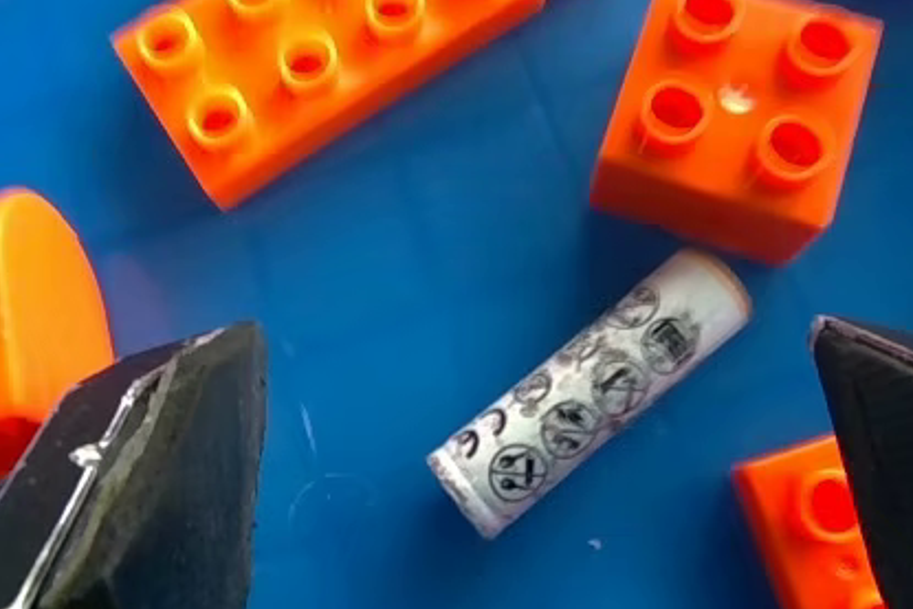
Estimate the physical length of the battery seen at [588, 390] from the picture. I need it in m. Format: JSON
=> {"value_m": 0.051}
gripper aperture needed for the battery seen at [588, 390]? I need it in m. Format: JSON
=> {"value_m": 0.014}
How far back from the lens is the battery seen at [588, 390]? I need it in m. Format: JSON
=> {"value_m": 0.118}
